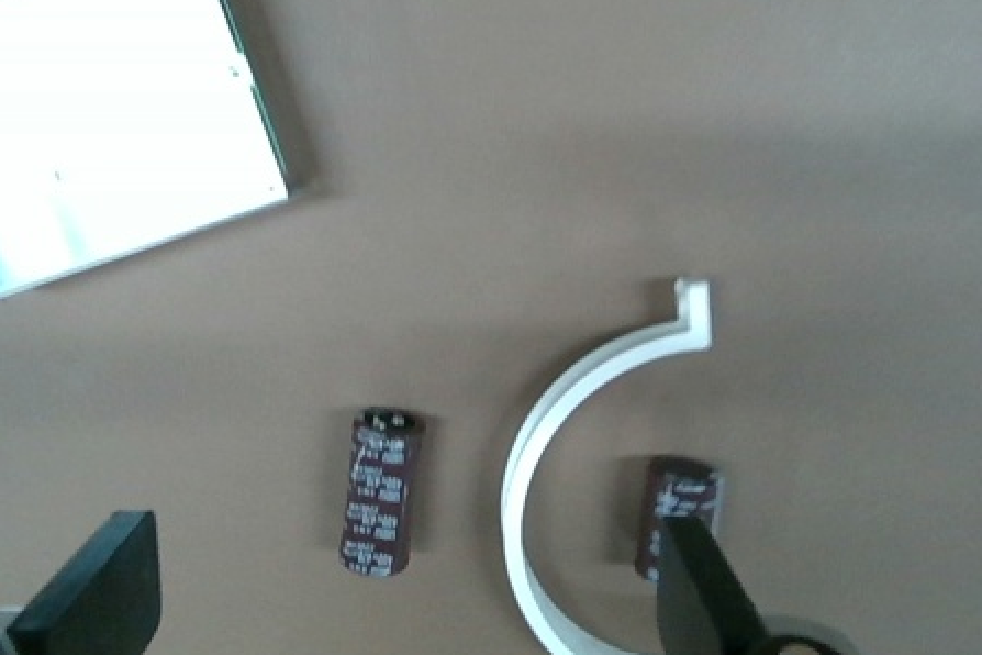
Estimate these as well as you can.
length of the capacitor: 6.7 cm
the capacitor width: 2.5 cm
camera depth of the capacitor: 33.7 cm
